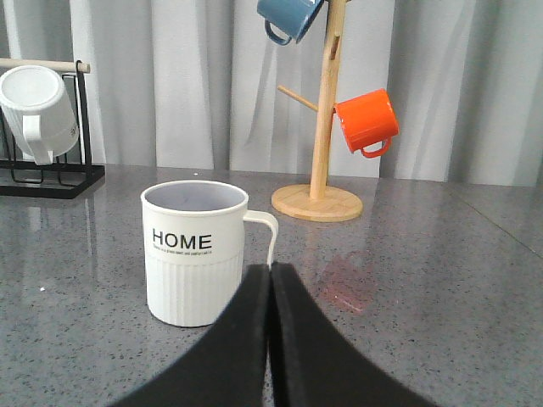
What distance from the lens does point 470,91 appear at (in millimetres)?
746

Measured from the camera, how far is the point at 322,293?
38.3 centimetres

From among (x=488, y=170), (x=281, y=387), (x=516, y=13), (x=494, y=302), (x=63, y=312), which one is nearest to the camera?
(x=281, y=387)

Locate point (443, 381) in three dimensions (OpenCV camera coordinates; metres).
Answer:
(0.119, 0.128, 0.287)

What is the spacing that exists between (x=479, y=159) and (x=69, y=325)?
0.726 meters

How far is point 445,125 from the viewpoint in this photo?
74.1 cm

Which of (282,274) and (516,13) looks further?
(516,13)

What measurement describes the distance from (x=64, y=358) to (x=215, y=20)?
583 mm

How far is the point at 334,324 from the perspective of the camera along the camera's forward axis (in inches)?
13.41

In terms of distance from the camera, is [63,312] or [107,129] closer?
[63,312]

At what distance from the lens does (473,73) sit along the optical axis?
0.733 meters

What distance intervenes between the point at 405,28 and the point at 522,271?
17.10 inches

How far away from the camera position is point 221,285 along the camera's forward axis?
32.0 cm

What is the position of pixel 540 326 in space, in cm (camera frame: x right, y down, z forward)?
(23.0, 11.3, 35.7)

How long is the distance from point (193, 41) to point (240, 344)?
2.285ft

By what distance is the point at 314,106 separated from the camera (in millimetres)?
571

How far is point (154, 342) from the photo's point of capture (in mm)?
308

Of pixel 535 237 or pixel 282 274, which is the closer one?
pixel 282 274

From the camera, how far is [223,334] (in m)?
0.077

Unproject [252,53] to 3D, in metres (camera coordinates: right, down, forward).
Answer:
(-0.028, -0.235, 0.703)

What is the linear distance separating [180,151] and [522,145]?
0.614 metres

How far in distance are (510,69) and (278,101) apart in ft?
1.291

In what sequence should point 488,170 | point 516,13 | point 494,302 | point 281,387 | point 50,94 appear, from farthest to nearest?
point 488,170, point 516,13, point 50,94, point 494,302, point 281,387
